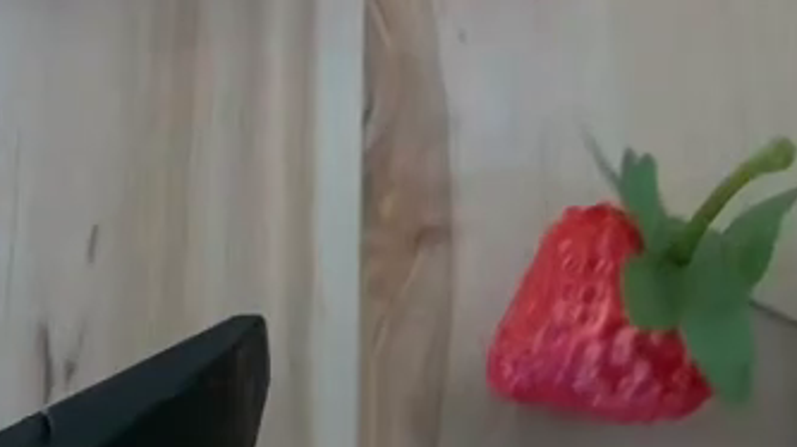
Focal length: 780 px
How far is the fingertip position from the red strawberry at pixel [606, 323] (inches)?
0.6 in
